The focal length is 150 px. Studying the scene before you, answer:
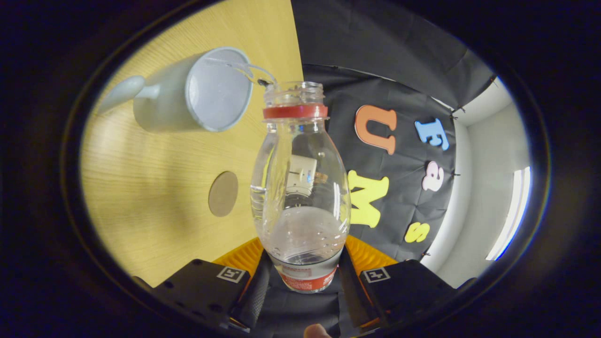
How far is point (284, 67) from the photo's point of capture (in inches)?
18.52

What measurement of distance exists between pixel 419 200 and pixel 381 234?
407 millimetres

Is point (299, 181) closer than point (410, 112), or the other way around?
point (299, 181)

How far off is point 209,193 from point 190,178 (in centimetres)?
6.7

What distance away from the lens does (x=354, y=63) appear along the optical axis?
0.745m

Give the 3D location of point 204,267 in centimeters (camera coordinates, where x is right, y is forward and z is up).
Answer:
(-6.4, 6.3, -6.8)

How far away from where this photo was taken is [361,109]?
0.846 metres

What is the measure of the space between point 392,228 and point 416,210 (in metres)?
0.243

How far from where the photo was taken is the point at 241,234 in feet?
1.413

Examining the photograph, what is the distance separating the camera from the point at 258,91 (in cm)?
38.2

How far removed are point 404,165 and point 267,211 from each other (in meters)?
1.038

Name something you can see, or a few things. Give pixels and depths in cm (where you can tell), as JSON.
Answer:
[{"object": "cup", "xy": [206, 91]}, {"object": "round brown coaster", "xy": [222, 194], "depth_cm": 32.1}, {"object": "wooden desk", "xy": [141, 188]}]

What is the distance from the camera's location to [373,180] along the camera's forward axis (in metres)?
0.841

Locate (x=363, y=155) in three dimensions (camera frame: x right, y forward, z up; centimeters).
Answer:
(33.8, 84.1, 12.7)

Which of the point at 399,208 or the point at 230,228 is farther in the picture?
the point at 399,208

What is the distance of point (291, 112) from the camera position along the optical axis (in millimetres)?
70

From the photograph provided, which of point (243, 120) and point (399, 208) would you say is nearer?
point (243, 120)

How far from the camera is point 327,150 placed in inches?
3.18
